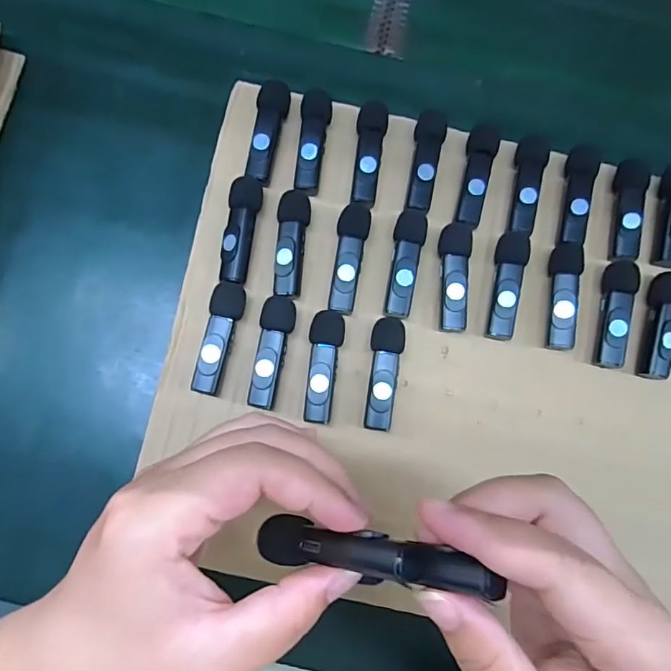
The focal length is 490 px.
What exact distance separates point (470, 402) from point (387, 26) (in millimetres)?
286

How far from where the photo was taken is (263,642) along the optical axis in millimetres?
148

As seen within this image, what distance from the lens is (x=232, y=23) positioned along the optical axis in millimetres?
361

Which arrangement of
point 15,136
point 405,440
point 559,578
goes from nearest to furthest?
point 559,578
point 405,440
point 15,136

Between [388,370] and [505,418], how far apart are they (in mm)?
78

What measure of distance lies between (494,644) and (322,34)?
0.393m

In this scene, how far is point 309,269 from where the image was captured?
305mm

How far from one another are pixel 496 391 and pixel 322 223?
5.84 inches

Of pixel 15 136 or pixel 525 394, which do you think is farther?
pixel 15 136

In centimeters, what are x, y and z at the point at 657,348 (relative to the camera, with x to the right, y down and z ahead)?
(19.1, 0.8, 29.3)

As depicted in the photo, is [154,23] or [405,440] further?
[154,23]

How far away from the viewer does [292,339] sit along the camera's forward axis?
296mm

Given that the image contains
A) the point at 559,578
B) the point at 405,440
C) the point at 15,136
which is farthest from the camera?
the point at 15,136

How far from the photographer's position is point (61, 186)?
32.0 centimetres

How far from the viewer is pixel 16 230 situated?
0.317 meters

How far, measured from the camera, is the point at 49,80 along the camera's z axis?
0.336 metres

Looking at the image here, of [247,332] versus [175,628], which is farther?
[247,332]

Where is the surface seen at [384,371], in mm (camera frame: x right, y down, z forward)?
(28, 21, 277)

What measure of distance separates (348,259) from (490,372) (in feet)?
0.358

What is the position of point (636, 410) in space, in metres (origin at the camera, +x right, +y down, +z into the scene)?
(0.183, 0.046, 0.298)

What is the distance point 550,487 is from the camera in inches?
6.53

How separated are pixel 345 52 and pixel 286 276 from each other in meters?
0.192

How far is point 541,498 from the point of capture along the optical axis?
16.3cm
